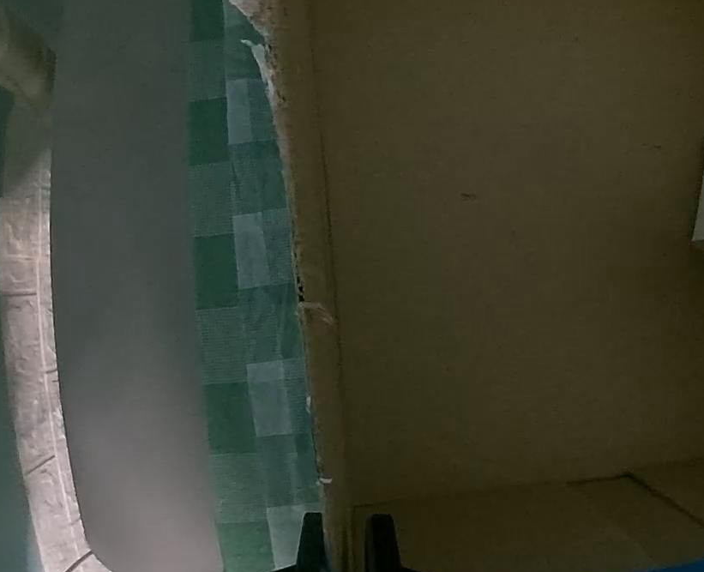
* **point [329, 199] depth (from camera):** 7.6 inches
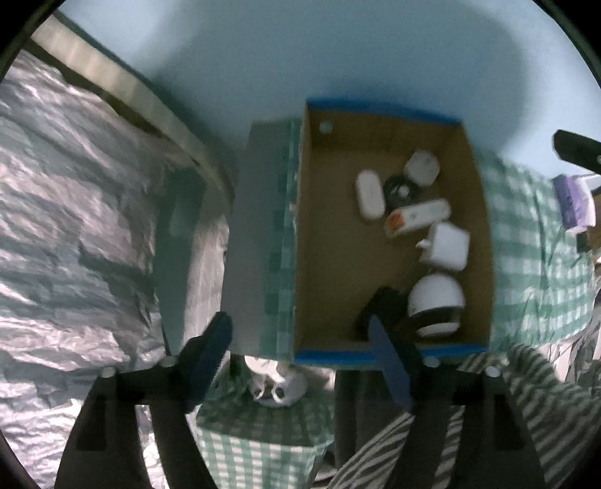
* **point [235, 381] depth (from camera):** 32.1 inches
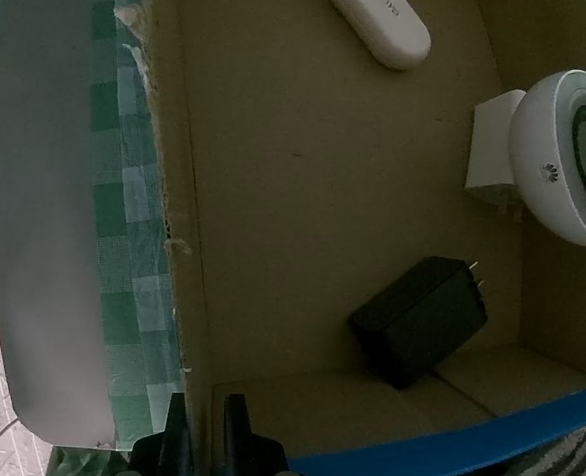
* **point [301, 323] depth (from camera):** 7.7 inches
